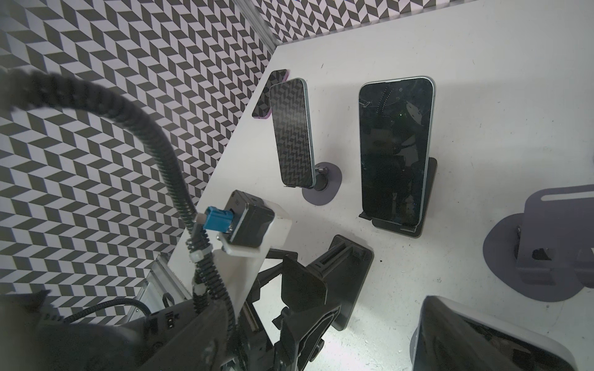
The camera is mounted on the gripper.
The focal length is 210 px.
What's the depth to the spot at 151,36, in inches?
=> approximately 18.7 inches
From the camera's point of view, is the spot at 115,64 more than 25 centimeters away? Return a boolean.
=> true
